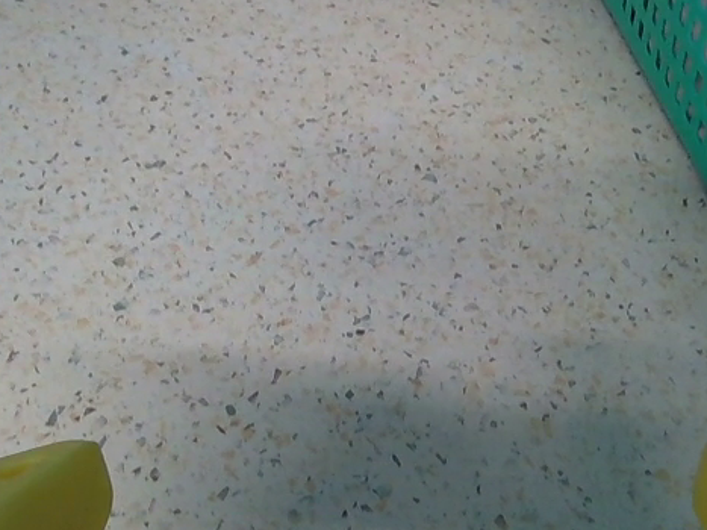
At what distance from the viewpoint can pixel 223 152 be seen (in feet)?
0.74

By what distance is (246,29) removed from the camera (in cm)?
27.2

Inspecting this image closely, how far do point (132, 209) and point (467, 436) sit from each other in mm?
135

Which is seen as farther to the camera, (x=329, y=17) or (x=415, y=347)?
(x=329, y=17)

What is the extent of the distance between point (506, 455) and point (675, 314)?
0.07m

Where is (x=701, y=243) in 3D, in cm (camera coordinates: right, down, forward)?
(12.1, -0.8, 19.8)

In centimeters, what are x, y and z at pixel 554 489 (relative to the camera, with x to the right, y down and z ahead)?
(5.2, 5.9, 15.2)

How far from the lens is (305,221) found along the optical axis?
205 millimetres

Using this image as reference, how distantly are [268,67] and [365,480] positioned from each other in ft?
0.58

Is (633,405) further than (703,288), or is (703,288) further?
(703,288)

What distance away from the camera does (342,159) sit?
8.78 inches

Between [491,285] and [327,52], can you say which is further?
[327,52]

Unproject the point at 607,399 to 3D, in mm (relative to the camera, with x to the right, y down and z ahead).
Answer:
(73, 38, 166)

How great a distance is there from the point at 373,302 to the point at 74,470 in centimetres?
10.9

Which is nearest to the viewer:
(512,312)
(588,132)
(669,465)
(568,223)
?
(669,465)

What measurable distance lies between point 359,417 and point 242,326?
0.149ft

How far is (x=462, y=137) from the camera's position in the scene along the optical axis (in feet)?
0.75

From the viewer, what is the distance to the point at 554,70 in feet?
0.83

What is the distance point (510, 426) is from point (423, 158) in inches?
4.16

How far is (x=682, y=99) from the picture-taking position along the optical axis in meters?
0.21

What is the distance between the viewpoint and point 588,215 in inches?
8.10

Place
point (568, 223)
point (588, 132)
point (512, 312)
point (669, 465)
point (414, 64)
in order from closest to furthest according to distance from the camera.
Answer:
point (669, 465) < point (512, 312) < point (568, 223) < point (588, 132) < point (414, 64)

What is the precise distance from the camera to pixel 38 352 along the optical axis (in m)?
0.18
